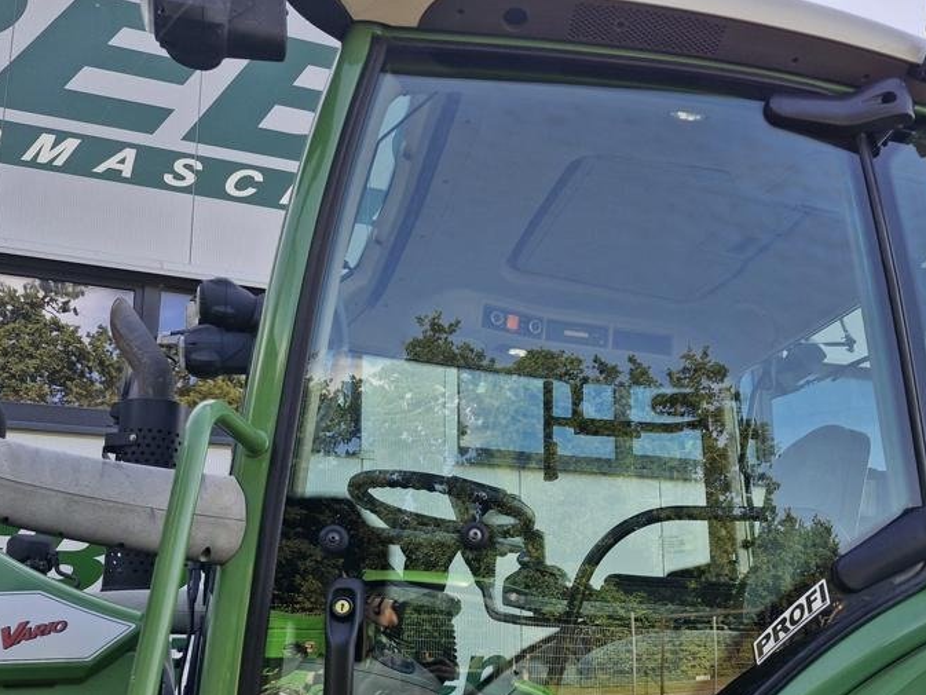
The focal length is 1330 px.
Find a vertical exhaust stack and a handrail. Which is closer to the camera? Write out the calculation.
Vertical exhaust stack: pixel (142, 428), depth ≈ 308.0 cm
Handrail: pixel (156, 664), depth ≈ 183.3 cm
Depths: 183.3 < 308.0
Closer to the camera: handrail
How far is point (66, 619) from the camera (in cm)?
260.8
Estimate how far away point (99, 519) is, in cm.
200.6
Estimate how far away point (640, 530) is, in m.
2.27
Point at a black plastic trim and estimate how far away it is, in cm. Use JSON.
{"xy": [680, 40], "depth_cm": 231.7}
